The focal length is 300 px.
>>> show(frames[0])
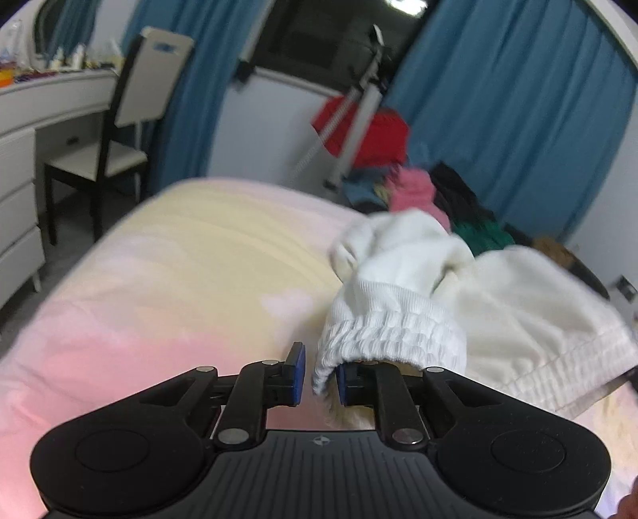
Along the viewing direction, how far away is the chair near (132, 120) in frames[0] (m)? 0.89 m
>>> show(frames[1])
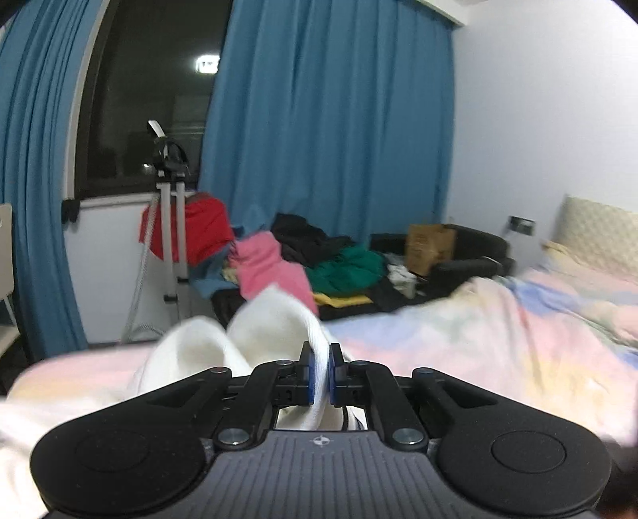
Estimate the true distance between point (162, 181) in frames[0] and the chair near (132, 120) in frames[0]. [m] 0.75 m
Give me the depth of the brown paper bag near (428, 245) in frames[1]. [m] 1.67 m
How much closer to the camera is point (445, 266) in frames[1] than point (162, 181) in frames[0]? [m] 0.34 m
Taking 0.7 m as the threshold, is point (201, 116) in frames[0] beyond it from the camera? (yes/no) yes
